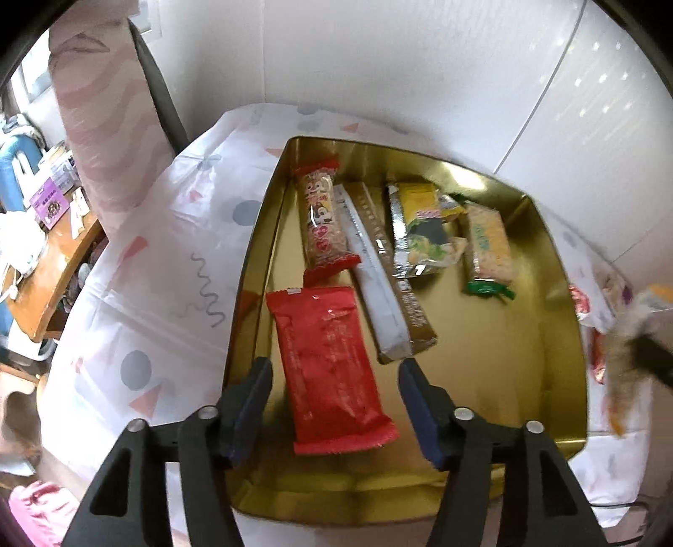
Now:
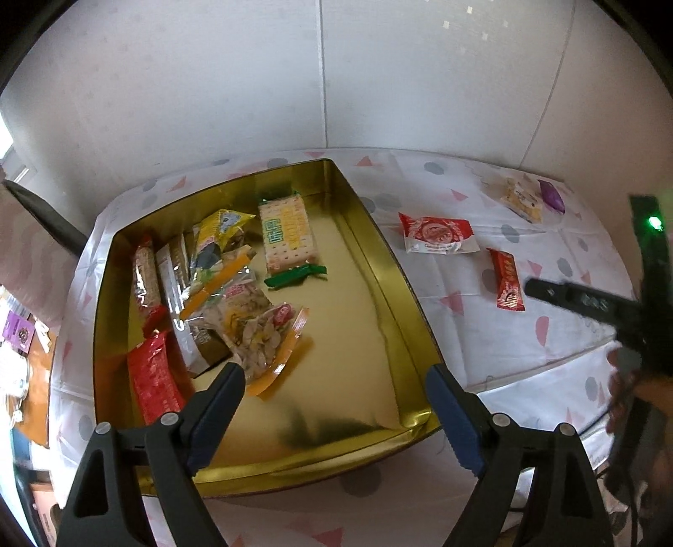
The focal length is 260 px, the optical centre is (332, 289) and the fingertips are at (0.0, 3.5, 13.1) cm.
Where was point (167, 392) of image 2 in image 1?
[349, 373]
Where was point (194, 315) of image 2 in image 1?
[408, 290]
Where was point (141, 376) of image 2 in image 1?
[302, 338]
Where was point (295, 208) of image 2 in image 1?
[497, 224]
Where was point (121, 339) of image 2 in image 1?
[261, 273]
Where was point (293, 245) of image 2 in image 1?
[498, 260]
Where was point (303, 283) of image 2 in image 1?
[488, 299]
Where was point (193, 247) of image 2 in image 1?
[389, 206]
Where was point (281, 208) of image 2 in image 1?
[486, 218]
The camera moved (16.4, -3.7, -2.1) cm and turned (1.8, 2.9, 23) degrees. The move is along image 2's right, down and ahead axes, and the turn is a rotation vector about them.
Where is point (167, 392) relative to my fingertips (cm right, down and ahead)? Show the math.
Same point in image 1: (349, 373)
Lens distortion: too large to triangulate
Estimated depth ~ 17.6 cm
Right of the camera ~ -14.1 cm
Down from the camera ~ 8.7 cm
Offset = (right, down, depth) - fingertips = (-14.1, 8.7, 17.6) - (0.0, 3.5, 13.1) = (-14.1, 5.2, 4.5) cm
Between the fingers? no
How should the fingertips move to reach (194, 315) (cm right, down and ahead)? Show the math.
Same point in image 1: (408, 290)
Lens distortion: too large to triangulate
Estimated depth ~ 19.8 cm
Right of the camera ~ -11.7 cm
Down from the camera ~ 2.2 cm
Offset = (right, down, depth) - fingertips = (-11.7, 2.2, 19.8) - (0.0, 3.5, 13.1) = (-11.7, -1.3, 6.7) cm
Between the fingers? no
